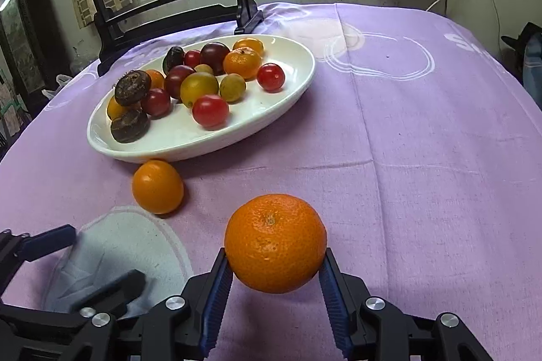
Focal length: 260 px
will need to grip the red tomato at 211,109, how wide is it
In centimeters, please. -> Probably around 2.9cm.
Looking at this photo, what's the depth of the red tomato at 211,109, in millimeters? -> Its depth is about 204mm.
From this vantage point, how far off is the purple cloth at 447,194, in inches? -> Roughly 6.0in.
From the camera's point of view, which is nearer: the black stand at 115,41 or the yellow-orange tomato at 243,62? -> the yellow-orange tomato
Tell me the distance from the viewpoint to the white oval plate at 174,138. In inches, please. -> The camera is 8.8in from the white oval plate at 174,138.
